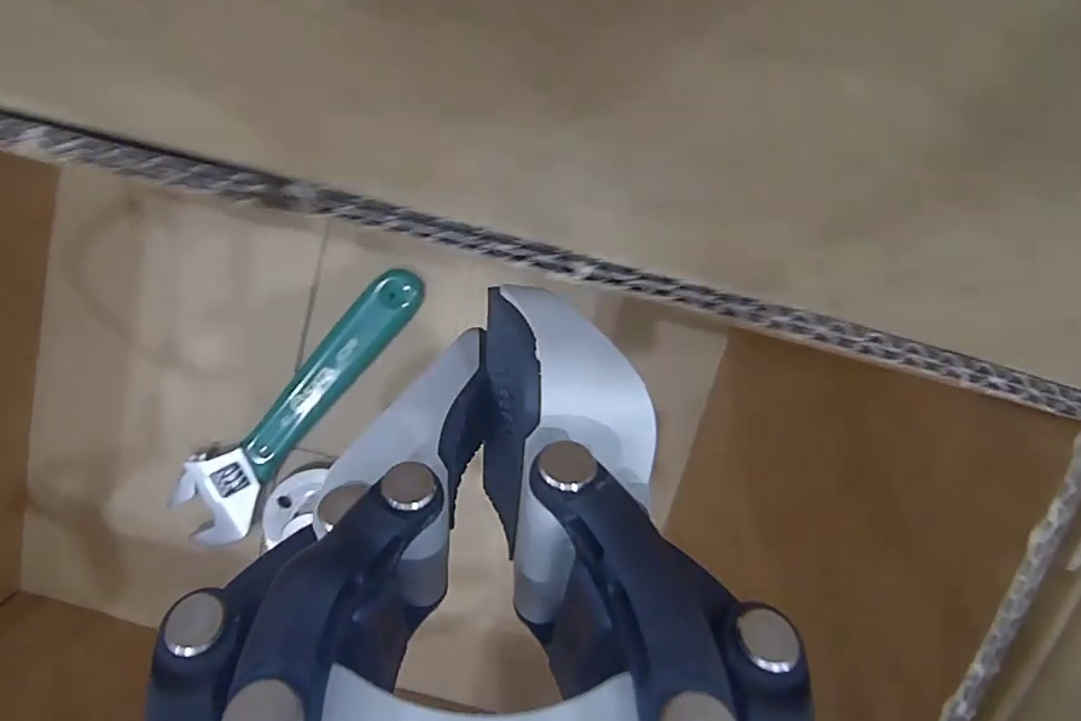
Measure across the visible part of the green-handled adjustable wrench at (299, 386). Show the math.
Physical span ≈ 13.3 cm
Endpoints: (208, 508), (388, 270)
Span in the image = √((388 − 208)² + (508 − 270)²) = 298 px
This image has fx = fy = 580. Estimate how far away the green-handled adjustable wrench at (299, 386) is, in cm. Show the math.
Distance = focal length × physical span / span in the image = 580 × 13.3 / 298 = 25.9 cm
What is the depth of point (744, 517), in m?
0.211
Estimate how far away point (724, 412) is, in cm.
24.0
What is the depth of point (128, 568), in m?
0.274
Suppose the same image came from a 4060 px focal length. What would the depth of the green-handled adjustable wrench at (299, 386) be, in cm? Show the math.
Distance = focal length × physical span / span in the image = 4060 × 13.3 / 298 = 181.2 cm
